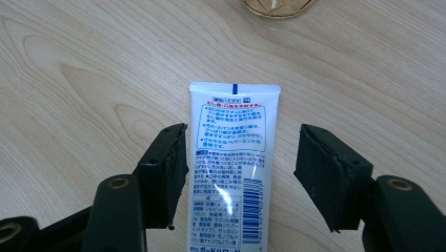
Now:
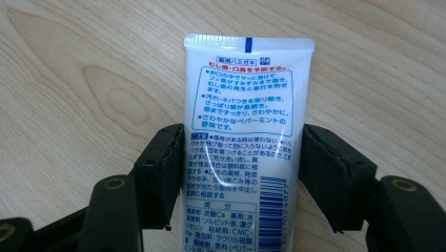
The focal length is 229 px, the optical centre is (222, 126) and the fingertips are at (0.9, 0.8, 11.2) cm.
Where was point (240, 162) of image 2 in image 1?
[230, 169]
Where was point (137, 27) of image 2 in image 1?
[155, 77]
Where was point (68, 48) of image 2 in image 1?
[105, 92]
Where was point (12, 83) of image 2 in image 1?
[62, 117]
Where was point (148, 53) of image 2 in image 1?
[163, 94]
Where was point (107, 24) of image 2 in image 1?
[133, 75]
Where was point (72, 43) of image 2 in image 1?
[107, 88]
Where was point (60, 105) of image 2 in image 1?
[97, 133]
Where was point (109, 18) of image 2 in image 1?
[135, 70]
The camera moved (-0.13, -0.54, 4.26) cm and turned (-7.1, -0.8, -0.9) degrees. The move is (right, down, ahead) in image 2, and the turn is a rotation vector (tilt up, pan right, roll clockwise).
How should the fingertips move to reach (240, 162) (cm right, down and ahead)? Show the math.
Match in image 1: (230, 169)
Lens distortion: small
Corrected for the turn = (230, 169) rotated by (7.1, 0.8, 0.9) degrees = (233, 140)
Parallax in y = 140 - 162 = -22 px
Pixels from centre = 140 - 126 = 14 px
Depth = (focal length * move down - pixels from centre * move ahead) / parallax = (229 * (-0.54) - 14 * 4.26) / (-22) = (-123.66 - 59.64) / (-22) = -183.3 / (-22) = 8.3 cm
Right of the camera = (x - centre x) * depth / focal length = (240 - 222) * 8.3 / 229 = 0.7 cm
Down from the camera = (y - centre y) * depth / focal length = (162 - 126) * 8.3 / 229 = 1.3 cm
From the fingertips = (right, down, depth) - fingertips = (0.7, 1.3, 8.3) - (0.9, 0.8, 11.2) = (-0.2, 0.5, -2.9) cm
Between the fingers? maybe
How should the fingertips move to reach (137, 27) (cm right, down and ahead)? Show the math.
Match in image 1: (155, 77)
Lens distortion: small
Corrected for the turn = (155, 77) rotated by (7.1, 0.8, 0.9) degrees = (157, 46)
Parallax in x = 157 - 137 = 20 px
Pixels from centre = 157 - 222 = -65 px
Depth = (focal length * move right - pixels from centre * move ahead) / parallax = (229 * (-0.13) - (-65) * 4.26) / 20 = (-29.77 - (-276.9)) / 20 = 247.13 / 20 = 12.4 cm
Right of the camera = (x - centre x) * depth / focal length = (137 - 222) * 12.4 / 229 = -4.6 cm
Down from the camera = (y - centre y) * depth / focal length = (27 - 126) * 12.4 / 229 = -5.4 cm
From the fingertips = (right, down, depth) - fingertips = (-4.6, -5.4, 12.4) - (0.9, 0.8, 11.2) = (-5.5, -6.2, 1.2) cm
Between the fingers? no
